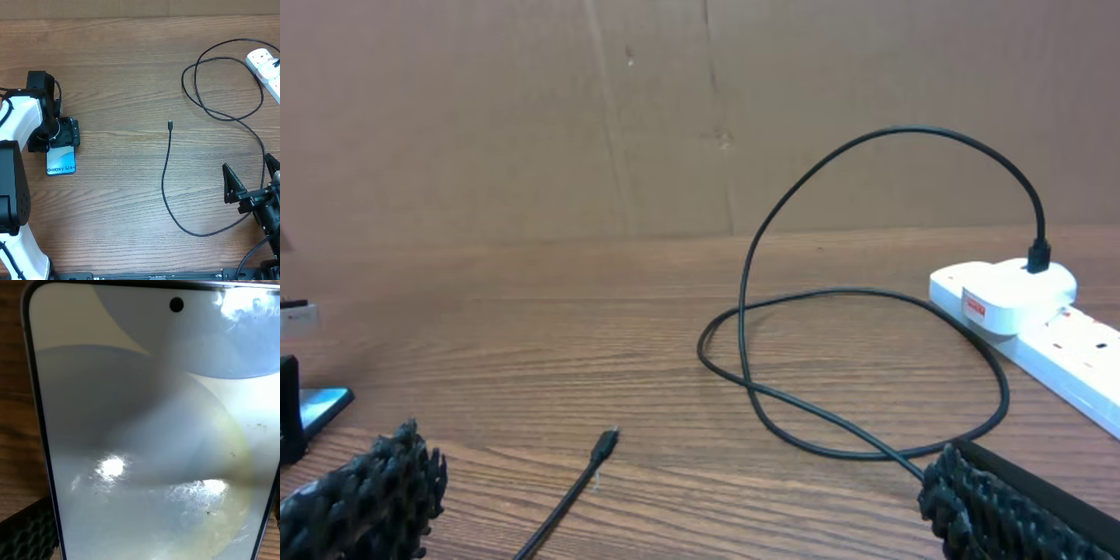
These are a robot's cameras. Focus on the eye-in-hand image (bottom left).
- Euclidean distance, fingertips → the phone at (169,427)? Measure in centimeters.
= 3.8
